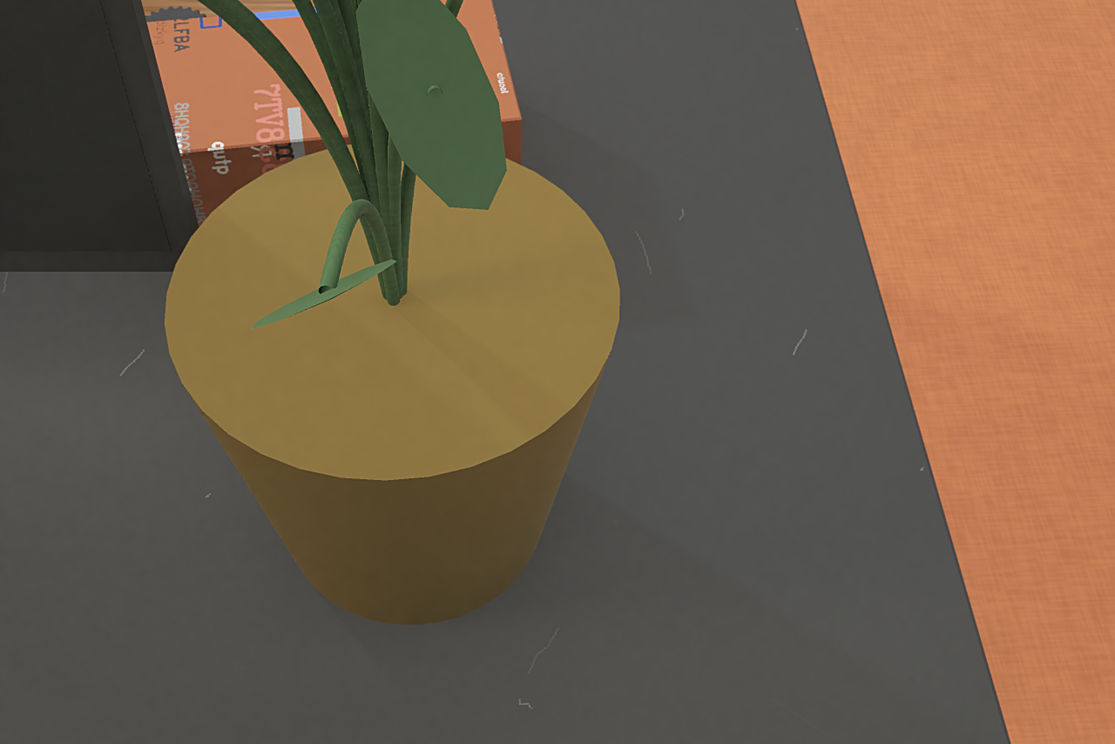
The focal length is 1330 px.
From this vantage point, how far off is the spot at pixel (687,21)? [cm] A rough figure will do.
72

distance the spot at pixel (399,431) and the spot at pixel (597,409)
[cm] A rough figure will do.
18

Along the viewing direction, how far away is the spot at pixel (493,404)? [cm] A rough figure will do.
39

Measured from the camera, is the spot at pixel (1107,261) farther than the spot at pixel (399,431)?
yes

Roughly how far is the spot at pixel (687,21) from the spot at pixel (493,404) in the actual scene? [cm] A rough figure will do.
39

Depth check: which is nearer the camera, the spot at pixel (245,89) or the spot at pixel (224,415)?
spot at pixel (224,415)

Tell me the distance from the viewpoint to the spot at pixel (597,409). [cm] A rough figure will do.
55

